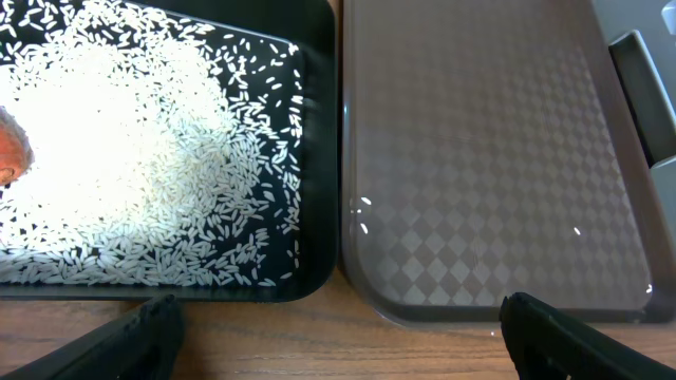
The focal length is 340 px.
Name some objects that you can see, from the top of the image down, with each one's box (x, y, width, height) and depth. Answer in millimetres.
1. black tray: [0, 0, 339, 302]; 230 mm
2. brown plastic tray: [343, 0, 333, 325]; 275 mm
3. orange round object: [0, 120, 27, 66]; 155 mm

